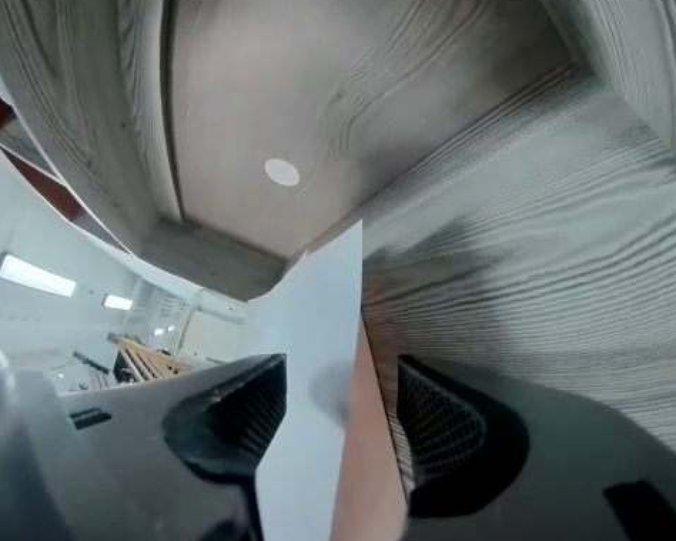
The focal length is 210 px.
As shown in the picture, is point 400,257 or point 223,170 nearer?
point 400,257

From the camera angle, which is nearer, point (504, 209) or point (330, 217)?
point (504, 209)

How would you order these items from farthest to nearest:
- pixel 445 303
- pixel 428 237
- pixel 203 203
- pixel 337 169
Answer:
pixel 203 203, pixel 337 169, pixel 428 237, pixel 445 303

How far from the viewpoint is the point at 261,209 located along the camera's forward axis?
351 millimetres

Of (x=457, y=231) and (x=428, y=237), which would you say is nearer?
(x=457, y=231)

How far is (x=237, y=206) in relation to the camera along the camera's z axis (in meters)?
0.358

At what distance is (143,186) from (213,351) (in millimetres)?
1377

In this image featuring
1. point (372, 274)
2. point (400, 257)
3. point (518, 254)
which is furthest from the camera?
point (372, 274)

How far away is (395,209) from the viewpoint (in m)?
0.209

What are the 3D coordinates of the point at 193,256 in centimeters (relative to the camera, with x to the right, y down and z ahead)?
(-33.8, -2.9, 44.8)

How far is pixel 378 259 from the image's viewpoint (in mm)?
208

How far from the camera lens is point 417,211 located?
17.8 centimetres

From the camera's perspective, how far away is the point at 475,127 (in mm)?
139

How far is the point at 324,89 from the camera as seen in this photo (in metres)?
0.149

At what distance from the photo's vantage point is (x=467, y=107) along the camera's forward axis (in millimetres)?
132

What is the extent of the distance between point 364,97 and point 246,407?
219 mm

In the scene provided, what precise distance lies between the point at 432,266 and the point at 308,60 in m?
0.190

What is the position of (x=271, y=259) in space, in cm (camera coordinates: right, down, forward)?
(-16.9, -2.8, 53.3)

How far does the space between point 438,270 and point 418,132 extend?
0.424ft

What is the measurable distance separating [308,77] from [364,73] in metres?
0.048

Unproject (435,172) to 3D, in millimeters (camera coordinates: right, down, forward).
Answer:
(88, -87, 170)

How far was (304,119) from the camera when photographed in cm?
18.1

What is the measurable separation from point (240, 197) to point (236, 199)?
14 mm
